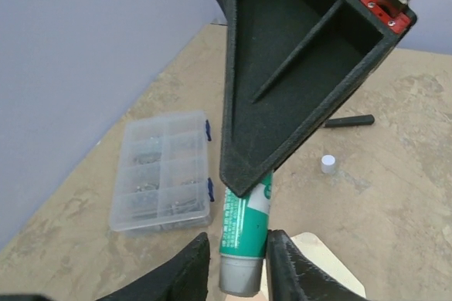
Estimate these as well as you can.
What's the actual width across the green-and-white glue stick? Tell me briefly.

Roughly 1.7 cm.

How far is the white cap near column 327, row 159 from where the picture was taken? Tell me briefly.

Around 48.7 cm.

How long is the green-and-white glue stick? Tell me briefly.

around 3.9 cm

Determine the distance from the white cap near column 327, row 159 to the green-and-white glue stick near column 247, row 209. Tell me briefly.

roughly 37.4 cm

